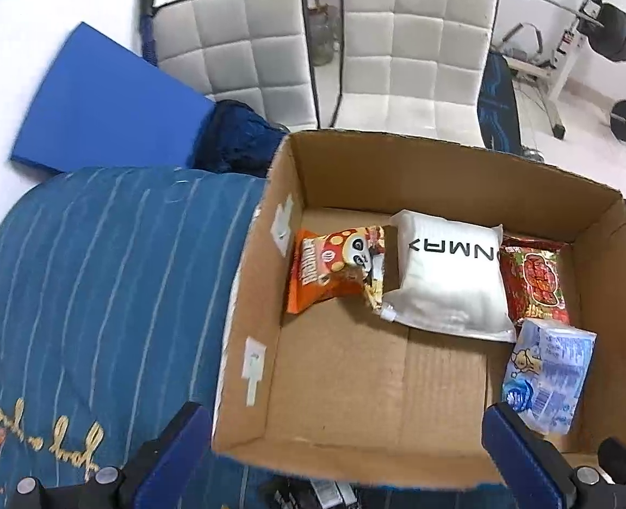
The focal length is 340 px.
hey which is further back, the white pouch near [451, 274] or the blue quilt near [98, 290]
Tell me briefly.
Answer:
Looks like the blue quilt.
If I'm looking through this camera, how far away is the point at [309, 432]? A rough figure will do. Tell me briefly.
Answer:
Looks like 27 centimeters.
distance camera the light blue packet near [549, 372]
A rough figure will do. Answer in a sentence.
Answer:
I'd say 23 centimeters.
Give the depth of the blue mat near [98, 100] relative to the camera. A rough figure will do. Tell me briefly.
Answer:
Maybe 54 centimeters.
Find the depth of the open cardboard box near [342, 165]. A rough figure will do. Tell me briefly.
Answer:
Close to 30 centimeters.
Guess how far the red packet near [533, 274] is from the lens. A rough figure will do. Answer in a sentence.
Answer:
It's 29 centimeters away.
